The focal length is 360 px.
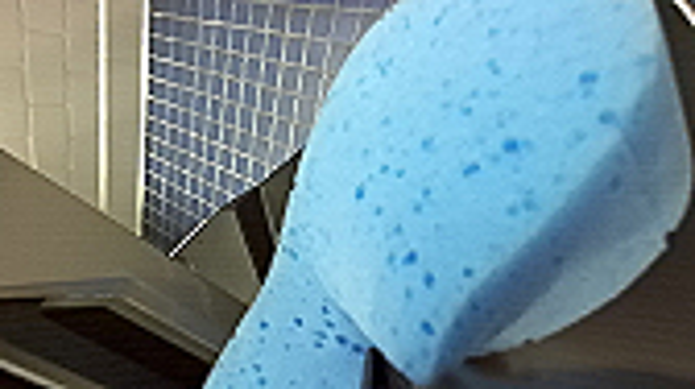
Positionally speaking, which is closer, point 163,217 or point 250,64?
point 250,64

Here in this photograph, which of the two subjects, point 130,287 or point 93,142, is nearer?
point 130,287

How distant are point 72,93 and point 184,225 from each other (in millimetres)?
416

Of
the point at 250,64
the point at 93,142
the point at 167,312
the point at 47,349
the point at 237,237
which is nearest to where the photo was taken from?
the point at 47,349

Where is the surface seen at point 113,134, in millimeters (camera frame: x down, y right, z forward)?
(-172, -607, 976)

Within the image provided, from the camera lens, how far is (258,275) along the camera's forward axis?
0.434m

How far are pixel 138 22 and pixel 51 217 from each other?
95.6cm

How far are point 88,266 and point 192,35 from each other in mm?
812

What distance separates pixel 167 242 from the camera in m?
1.051

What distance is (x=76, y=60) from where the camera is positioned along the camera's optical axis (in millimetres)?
857

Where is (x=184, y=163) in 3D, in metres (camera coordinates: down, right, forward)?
(-0.089, -0.401, 0.942)

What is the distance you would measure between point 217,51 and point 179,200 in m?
0.410

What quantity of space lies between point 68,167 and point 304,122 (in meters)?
0.668

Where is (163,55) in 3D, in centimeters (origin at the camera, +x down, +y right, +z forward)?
(-36.2, -44.4, 91.7)

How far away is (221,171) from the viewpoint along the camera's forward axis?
2.821ft

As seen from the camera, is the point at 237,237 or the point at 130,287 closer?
the point at 130,287

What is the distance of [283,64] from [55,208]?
0.590m

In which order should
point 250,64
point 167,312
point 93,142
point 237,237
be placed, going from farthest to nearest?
point 93,142, point 250,64, point 237,237, point 167,312

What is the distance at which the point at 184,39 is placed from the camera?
0.860 m

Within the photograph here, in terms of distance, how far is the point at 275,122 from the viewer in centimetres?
73.9

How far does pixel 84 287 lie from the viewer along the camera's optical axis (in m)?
0.172

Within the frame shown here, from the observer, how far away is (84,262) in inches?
6.87

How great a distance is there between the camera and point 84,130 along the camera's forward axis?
92.4 cm
